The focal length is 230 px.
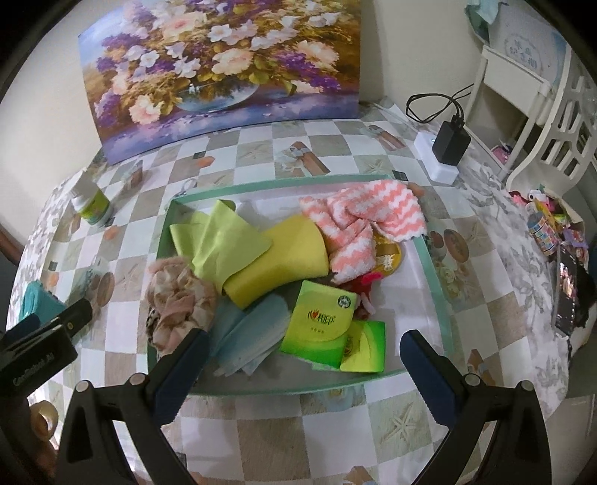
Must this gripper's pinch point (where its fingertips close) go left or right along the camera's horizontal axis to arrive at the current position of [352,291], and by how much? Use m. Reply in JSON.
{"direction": "right", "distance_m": 0.045}

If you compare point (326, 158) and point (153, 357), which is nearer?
point (153, 357)

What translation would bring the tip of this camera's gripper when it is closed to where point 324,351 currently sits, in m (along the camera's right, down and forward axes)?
(0.015, 0.029, 0.030)

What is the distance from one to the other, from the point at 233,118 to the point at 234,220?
281 millimetres

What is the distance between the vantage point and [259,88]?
337 mm

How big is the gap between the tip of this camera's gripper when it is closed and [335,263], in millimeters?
75

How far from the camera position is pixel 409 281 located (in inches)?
9.23

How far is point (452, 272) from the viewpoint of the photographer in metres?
0.243

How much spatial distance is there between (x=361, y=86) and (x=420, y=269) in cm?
46.8

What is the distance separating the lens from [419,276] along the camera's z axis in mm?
234

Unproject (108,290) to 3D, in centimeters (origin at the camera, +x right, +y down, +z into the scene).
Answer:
(-27.2, 3.9, 23.3)

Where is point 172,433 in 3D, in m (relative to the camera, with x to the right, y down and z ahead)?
(-0.132, 0.174, 0.157)

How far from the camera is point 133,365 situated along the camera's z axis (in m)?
0.191

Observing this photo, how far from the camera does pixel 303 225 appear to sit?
213 mm

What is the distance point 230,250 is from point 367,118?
0.410m

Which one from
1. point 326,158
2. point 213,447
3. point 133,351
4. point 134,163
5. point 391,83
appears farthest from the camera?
point 391,83

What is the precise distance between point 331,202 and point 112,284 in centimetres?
30.8

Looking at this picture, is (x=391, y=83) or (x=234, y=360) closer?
(x=234, y=360)

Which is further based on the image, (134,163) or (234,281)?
(134,163)

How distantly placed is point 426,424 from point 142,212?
1.543ft

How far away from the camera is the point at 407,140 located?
0.367m

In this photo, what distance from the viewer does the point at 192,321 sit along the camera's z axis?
0.159 metres

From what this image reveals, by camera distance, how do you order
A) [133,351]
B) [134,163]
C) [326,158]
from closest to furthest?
[133,351] < [326,158] < [134,163]

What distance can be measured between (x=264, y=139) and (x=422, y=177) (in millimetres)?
277

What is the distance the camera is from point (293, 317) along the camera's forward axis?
0.172 m

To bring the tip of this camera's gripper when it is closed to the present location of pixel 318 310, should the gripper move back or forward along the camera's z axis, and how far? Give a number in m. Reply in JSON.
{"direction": "forward", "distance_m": 0.045}

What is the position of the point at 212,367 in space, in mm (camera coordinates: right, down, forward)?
(-85, 99, 189)
